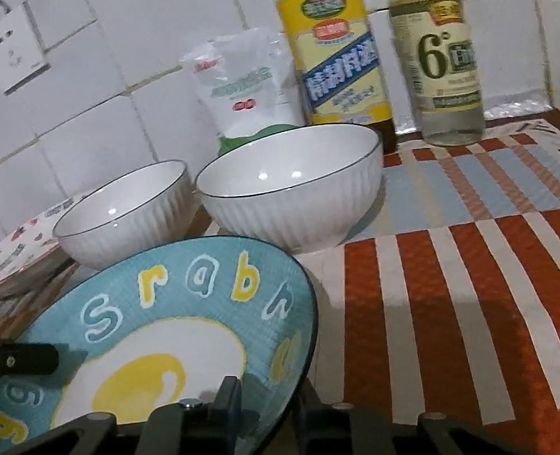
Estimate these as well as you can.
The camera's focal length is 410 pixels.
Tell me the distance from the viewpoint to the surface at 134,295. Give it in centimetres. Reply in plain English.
Looks like 25.5 cm.
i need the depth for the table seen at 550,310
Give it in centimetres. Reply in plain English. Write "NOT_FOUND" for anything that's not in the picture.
Roughly 16.4 cm.
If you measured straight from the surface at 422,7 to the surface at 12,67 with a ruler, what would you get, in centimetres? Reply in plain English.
Somewhere around 46.3 cm.
